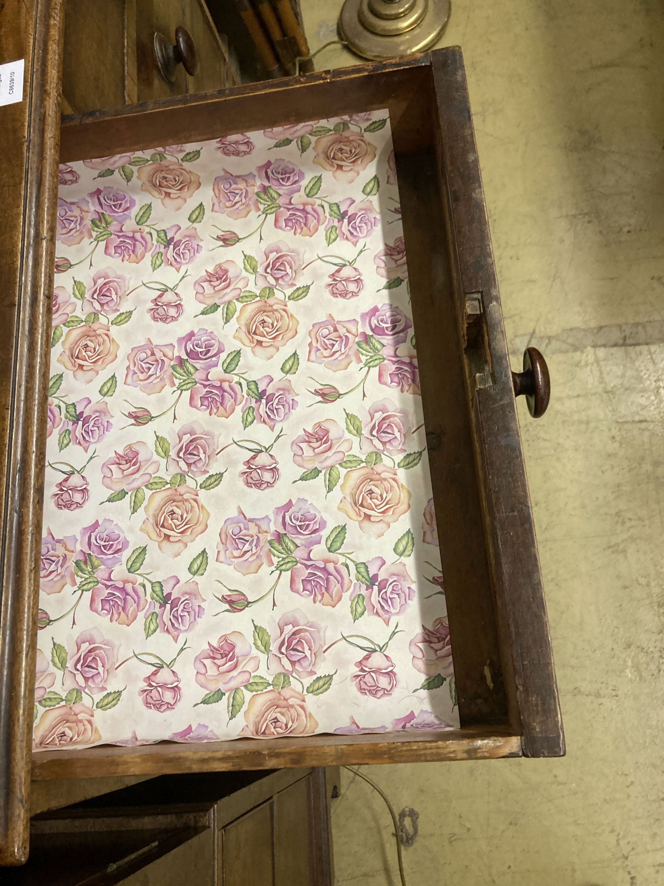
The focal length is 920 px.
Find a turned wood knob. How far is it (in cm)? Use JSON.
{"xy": [533, 382], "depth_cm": 57.0}
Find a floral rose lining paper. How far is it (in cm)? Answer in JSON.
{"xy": [237, 452], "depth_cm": 64.7}
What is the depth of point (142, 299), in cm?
69.8
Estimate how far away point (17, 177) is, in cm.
54.3
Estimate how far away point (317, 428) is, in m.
0.641
